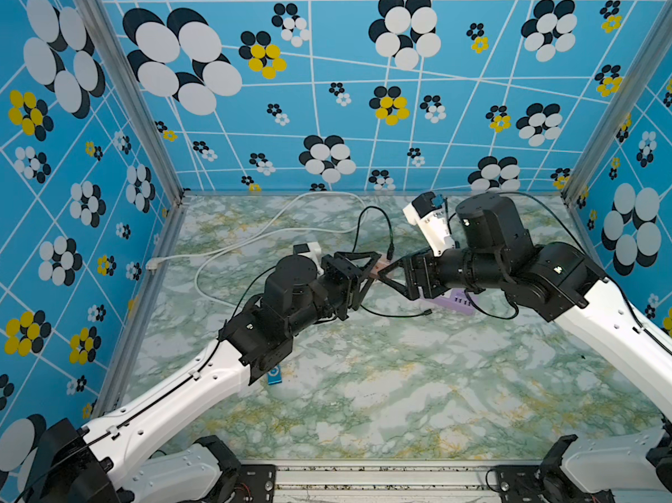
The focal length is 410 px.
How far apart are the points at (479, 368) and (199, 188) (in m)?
0.929
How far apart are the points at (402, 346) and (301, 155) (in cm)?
59.2
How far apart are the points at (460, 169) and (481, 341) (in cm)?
51.8
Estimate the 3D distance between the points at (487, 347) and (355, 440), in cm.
35.5
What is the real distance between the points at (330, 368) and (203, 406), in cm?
43.7
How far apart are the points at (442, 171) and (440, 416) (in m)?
0.671
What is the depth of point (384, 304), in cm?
99.3
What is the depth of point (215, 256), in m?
1.088
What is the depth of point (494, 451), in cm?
79.5
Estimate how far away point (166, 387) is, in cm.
47.6
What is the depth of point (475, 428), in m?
0.821
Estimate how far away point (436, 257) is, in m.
0.591
